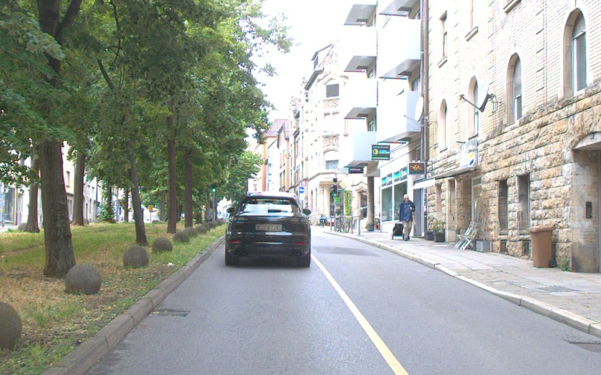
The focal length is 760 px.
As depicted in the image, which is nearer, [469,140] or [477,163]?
[477,163]

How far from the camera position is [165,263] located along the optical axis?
1554 cm

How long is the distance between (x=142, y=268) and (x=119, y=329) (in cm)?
598

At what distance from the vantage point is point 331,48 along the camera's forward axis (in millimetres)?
75594

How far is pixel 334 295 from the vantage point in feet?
39.9

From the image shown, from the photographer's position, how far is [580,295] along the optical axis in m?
12.5

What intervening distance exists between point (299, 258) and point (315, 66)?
64.0 metres

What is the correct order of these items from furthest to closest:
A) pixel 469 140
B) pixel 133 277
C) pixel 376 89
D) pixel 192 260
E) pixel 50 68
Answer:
pixel 376 89, pixel 469 140, pixel 192 260, pixel 133 277, pixel 50 68

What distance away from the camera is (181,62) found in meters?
13.3

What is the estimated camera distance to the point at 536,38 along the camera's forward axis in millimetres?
19389

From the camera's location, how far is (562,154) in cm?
1746

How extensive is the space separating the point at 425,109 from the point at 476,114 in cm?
608

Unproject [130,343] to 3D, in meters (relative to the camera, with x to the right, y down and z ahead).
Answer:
(-1.79, 1.57, 7.93)

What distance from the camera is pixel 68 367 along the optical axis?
6128 millimetres

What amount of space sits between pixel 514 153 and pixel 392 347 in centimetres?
1378

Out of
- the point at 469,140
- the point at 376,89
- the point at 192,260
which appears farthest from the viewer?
the point at 376,89

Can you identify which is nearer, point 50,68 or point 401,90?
point 50,68

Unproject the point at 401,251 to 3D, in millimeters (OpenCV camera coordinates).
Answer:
(3194, 1942, 23994)

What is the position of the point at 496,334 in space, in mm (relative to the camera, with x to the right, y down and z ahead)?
(2376, 1705, 9173)

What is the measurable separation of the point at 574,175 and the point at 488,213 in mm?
6173

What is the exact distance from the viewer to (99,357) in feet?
22.8

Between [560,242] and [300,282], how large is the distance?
7.03m
